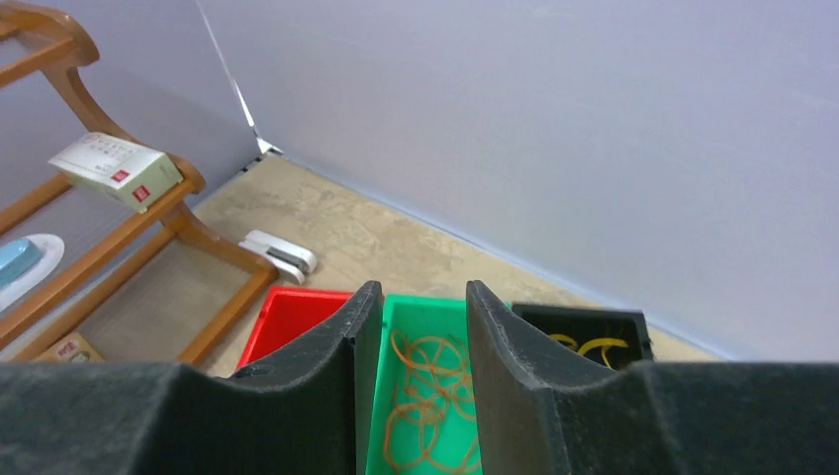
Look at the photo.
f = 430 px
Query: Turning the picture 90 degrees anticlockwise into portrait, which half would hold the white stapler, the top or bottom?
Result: bottom
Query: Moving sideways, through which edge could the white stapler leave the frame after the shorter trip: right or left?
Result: left
